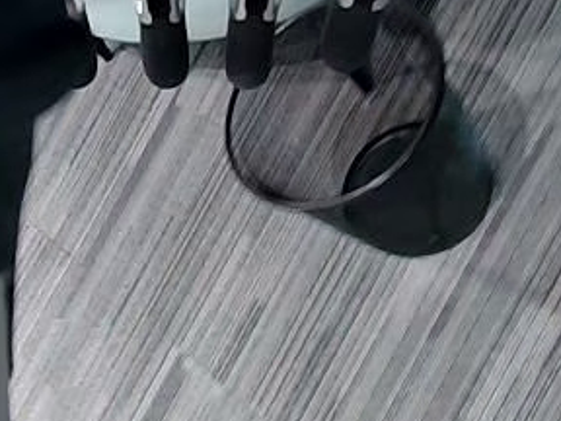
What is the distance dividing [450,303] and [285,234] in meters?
0.20

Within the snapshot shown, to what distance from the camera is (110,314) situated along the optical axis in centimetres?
86.3

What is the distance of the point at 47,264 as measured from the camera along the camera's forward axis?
3.171 feet

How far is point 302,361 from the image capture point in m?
0.72

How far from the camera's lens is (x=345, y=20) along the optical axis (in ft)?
0.49

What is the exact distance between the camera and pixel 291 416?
2.302 feet

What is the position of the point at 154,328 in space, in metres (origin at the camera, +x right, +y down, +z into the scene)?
(-0.169, 0.162, 0.820)

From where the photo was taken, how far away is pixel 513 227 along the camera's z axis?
26.39 inches

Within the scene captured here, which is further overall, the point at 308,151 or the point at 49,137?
the point at 49,137

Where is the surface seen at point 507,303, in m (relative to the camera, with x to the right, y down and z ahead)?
(0.207, 0.088, 0.651)

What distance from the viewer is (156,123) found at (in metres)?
0.95

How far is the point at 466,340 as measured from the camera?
2.146 ft

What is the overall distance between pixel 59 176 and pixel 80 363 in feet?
1.13

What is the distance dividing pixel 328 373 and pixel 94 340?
35.7cm

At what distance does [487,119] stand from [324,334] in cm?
28.7

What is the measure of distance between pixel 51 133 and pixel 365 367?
0.71m

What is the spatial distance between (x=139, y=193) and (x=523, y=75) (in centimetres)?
51.4

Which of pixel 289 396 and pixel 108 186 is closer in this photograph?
pixel 289 396

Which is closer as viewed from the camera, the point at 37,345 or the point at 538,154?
the point at 538,154

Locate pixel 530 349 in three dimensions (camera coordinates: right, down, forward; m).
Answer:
(0.219, 0.127, 0.630)

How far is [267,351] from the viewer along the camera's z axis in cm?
73.9
